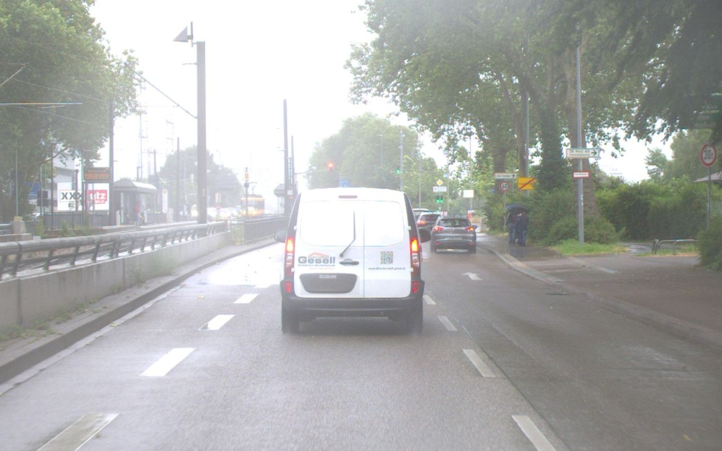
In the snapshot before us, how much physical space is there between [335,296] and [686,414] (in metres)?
7.23

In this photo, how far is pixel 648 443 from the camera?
1116cm

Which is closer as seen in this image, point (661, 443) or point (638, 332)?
point (661, 443)

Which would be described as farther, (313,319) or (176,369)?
(313,319)

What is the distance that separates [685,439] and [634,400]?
2588mm

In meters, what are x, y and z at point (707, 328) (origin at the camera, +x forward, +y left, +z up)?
(21.57, -4.42, -1.30)

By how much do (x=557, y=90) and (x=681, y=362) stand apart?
196ft

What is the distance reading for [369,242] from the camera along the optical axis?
1963cm

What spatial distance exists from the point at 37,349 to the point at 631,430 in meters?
6.96

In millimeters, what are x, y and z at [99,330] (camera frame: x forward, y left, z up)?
(20383, 3132, -1248)

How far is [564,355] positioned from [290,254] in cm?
367

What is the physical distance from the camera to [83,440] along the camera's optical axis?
11.2m

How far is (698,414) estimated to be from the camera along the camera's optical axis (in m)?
12.9

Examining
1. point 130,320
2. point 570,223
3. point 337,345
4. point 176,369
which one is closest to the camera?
point 176,369

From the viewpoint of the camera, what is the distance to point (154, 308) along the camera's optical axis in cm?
2613

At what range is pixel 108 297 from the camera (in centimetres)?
2486

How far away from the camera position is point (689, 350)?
19.1 m

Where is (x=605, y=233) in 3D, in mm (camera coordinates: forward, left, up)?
(63200, -9131, -297)

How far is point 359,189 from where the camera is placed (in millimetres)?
19883

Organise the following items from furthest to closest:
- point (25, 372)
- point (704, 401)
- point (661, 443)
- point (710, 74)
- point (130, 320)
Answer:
point (710, 74)
point (130, 320)
point (25, 372)
point (704, 401)
point (661, 443)

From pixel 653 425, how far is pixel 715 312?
1198cm

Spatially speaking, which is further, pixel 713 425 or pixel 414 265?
pixel 414 265

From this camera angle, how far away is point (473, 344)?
1920 cm
